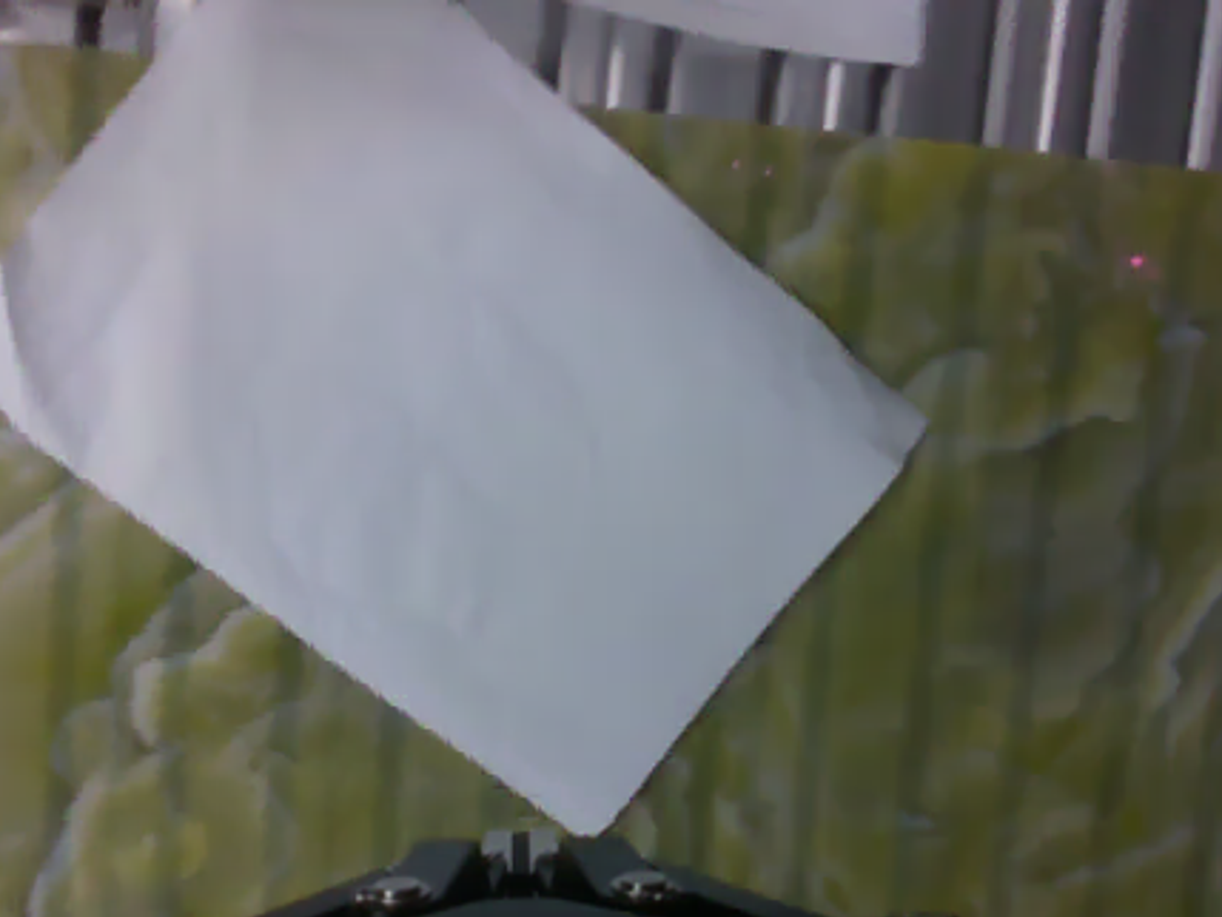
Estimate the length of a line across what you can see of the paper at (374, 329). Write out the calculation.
Real span: about 29.3 cm
Edges: (115, 115), (750, 639)
Span in the image = sqrt((750 - 115)^2 + (639 - 115)^2) = 823 px
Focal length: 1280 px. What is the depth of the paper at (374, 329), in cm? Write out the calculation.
Depth = focal length * real span / span in the image = 1280 * 29.3 / 823 = 45.6 cm
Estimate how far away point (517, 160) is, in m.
0.456
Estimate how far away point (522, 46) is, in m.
0.452
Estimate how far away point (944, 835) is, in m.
0.496
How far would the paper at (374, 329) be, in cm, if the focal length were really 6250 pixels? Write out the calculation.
Depth = focal length * real span / span in the image = 6250 * 29.3 / 823 = 222.5 cm
